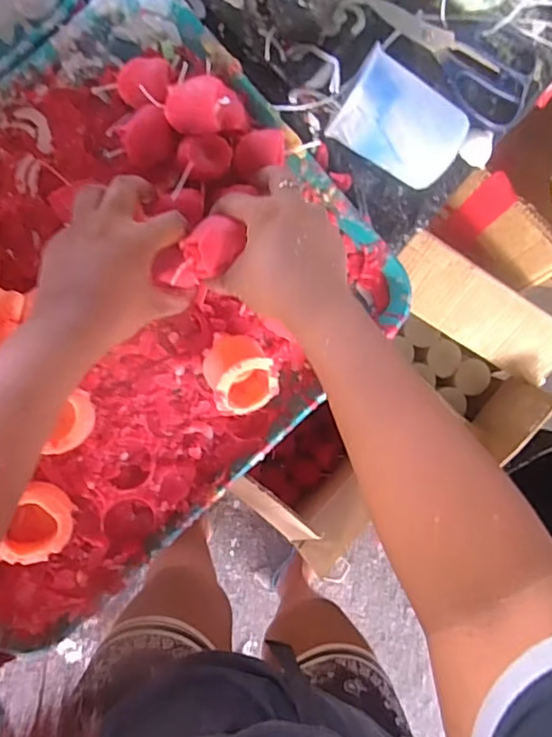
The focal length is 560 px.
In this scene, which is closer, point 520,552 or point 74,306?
point 520,552

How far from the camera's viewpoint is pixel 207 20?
45.4 cm

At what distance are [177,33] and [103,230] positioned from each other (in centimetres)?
20.2

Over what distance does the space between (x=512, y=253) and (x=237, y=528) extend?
0.789m

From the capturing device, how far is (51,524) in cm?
41.1

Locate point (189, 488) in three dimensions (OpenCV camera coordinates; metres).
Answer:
(-0.072, 0.100, 0.462)

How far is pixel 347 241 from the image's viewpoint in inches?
18.93

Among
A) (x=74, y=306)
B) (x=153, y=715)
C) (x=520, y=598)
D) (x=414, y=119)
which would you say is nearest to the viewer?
(x=520, y=598)

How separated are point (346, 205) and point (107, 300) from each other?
0.706 ft

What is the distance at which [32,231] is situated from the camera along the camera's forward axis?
1.433 feet

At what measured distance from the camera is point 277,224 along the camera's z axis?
1.212ft

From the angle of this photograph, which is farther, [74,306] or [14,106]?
[14,106]

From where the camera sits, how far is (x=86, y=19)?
0.423 m

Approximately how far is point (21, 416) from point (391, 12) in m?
0.430

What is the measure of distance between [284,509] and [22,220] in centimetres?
61.2

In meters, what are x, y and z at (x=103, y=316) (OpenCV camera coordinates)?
(-0.111, -0.034, 0.359)

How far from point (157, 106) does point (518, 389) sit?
0.619m

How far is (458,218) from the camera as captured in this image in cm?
77.7

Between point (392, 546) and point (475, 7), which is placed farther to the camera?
point (475, 7)

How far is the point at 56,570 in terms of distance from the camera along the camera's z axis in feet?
1.475

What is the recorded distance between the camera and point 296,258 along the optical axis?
0.364 metres

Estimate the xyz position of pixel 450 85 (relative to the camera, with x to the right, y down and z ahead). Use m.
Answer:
(0.150, -0.244, 0.478)

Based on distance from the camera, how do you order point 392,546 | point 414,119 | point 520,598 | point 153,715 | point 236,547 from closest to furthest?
point 520,598, point 392,546, point 153,715, point 414,119, point 236,547
